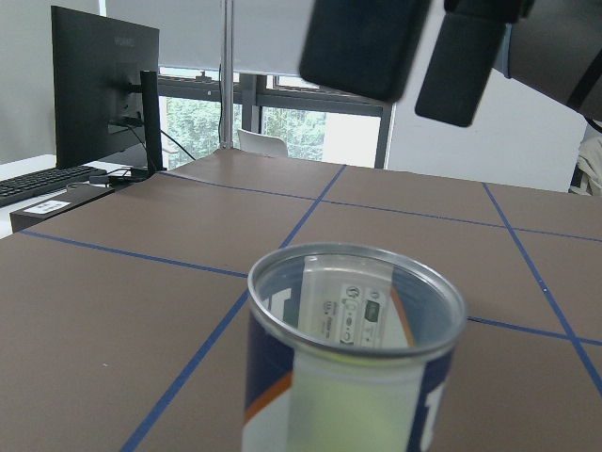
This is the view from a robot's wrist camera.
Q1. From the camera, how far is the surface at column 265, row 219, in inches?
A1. 32.3in.

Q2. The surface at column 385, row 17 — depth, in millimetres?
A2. 83mm.

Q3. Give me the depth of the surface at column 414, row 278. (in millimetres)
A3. 163mm.

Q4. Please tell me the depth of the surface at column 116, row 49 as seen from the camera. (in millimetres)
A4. 1038mm.

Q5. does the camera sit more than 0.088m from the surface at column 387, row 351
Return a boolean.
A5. True

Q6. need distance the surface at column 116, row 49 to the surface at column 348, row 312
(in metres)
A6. 1.078m.

